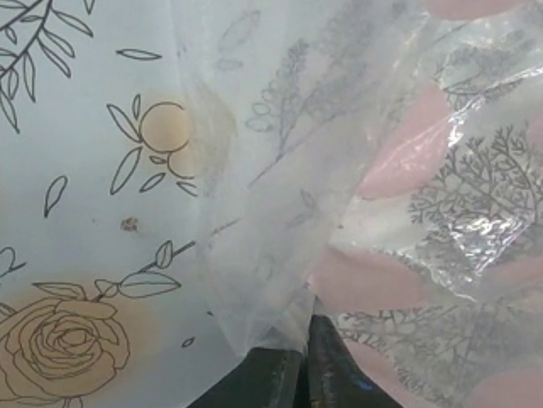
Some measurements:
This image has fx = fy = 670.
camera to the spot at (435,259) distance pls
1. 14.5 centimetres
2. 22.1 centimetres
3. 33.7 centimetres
1

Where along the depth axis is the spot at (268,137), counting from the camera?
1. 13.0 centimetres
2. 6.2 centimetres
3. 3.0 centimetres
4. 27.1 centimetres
1

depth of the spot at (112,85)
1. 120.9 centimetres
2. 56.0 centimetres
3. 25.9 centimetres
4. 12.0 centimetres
4

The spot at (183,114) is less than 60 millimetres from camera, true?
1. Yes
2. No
2

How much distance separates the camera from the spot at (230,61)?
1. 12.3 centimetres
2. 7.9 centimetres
1

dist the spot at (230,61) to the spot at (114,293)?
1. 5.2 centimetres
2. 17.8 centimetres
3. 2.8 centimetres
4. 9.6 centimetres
1

